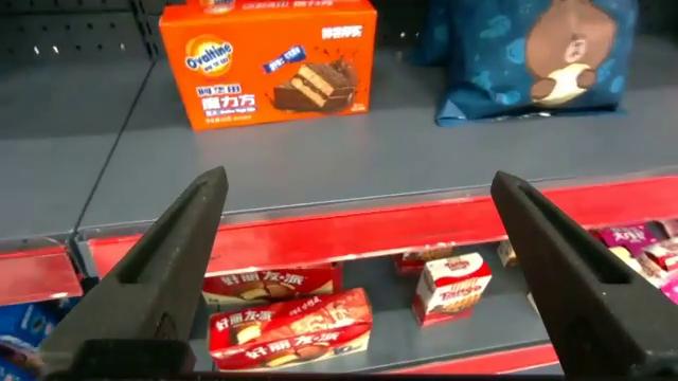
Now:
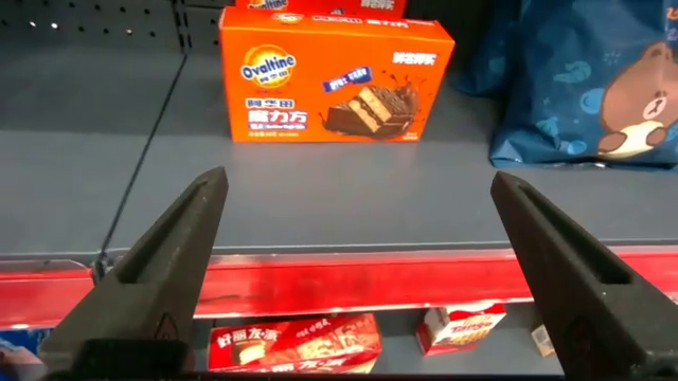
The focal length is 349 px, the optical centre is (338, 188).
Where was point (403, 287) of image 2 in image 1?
[348, 238]
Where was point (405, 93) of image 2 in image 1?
[341, 66]
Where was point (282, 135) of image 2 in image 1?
[236, 119]
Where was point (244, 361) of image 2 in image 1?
[241, 341]
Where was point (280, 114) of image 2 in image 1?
[230, 99]
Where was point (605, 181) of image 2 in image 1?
[550, 130]
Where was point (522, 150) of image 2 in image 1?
[465, 108]
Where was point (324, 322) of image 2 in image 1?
[316, 299]
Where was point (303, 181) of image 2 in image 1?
[255, 156]
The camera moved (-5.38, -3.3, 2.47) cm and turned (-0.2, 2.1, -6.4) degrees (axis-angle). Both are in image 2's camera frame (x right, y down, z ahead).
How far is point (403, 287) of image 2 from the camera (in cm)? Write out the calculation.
Match in image 1: (348, 238)
Lens distortion: small
With the camera's turn undone = (348, 238) rotated by (0.2, -2.1, 6.4) degrees = (330, 237)
Shift in x = 330 − 403 = -73 px
Pixels from centre = 330 − 338 = -8 px
Depth = (focal length × move right − pixels from centre × move ahead) / shift = (349 × (-5.38) − (-8) × 2.47) / (-73) = (-1877.62 − (-19.76)) / (-73) = -1857.86 / (-73) = 25.5 cm
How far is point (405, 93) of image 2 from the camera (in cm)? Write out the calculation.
Match in image 1: (341, 66)
Lens distortion: small
With the camera's turn undone = (341, 66) rotated by (0.2, -2.1, 6.4) degrees = (342, 65)
Shift in x = 342 − 405 = -63 px
Pixels from centre = 342 − 338 = 4 px
Depth = (focal length × move right − pixels from centre × move ahead) / shift = (349 × (-5.38) − 4 × 2.47) / (-63) = (-1877.62 − 9.88) / (-63) = -1887.5 / (-63) = 30.0 cm
